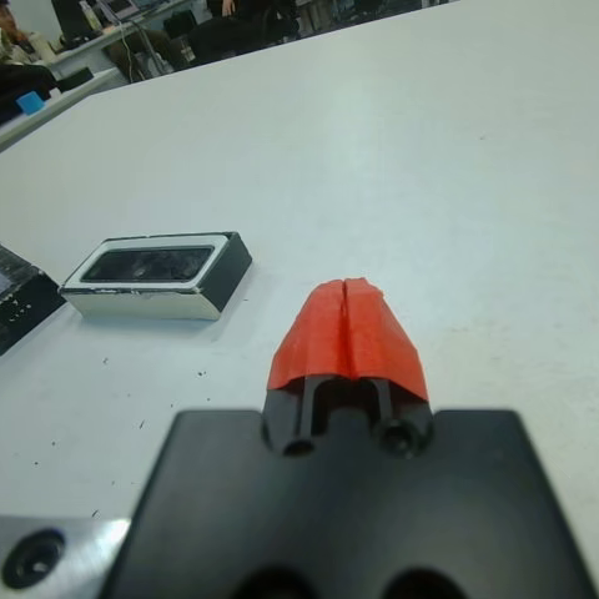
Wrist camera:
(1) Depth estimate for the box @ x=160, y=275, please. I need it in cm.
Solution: about 20.1 centimeters
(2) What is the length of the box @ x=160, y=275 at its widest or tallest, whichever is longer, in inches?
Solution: about 4.1 inches
